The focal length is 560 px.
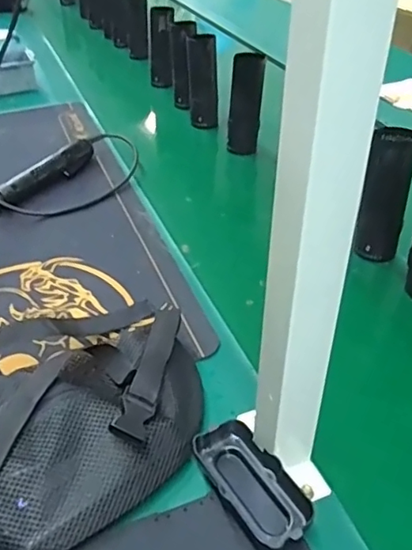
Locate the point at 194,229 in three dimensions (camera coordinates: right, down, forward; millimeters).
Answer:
(-16, -66, 820)

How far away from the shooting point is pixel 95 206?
84.0 cm

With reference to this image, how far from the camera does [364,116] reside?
0.985 ft

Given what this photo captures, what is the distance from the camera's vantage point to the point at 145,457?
0.469 meters

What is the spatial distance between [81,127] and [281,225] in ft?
2.723

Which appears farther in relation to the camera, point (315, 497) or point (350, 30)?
point (315, 497)

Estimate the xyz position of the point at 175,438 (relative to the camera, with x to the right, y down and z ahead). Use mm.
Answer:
(-26, 140, 486)

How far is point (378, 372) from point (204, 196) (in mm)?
382

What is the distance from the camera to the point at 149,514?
1.486 ft

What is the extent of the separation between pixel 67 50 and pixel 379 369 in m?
1.761

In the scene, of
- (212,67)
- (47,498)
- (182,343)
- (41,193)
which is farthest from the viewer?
(212,67)

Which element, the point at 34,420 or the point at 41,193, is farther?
the point at 41,193

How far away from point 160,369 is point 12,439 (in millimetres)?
142

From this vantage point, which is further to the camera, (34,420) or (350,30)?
(34,420)

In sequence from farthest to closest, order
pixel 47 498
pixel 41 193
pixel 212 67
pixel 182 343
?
1. pixel 212 67
2. pixel 41 193
3. pixel 182 343
4. pixel 47 498

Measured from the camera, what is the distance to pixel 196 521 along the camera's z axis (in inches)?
17.87

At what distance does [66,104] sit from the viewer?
1.179m

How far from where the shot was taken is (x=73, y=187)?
87.5cm

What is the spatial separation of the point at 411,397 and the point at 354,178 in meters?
0.473

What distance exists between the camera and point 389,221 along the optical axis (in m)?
0.728

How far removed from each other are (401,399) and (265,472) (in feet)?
1.036

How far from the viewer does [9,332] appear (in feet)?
1.781

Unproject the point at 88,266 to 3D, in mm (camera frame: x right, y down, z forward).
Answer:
(-153, -11, 721)
